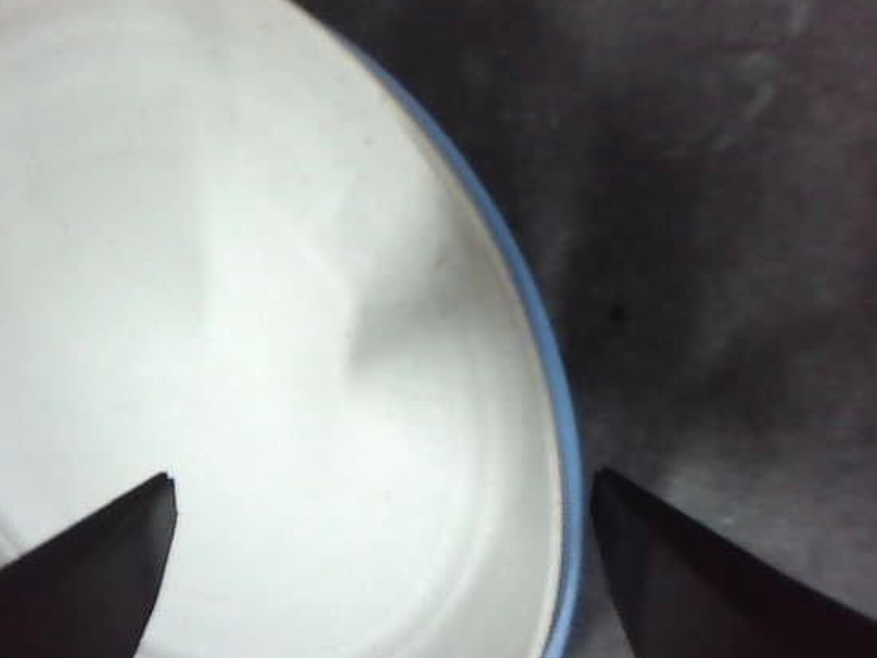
Please say if the white plate seen at (170, 241) is on the left or right of the tool.

left

Along the approach vector, what's the offset from the TCP to the white plate seen at (170, 241)?

about 2.7 in

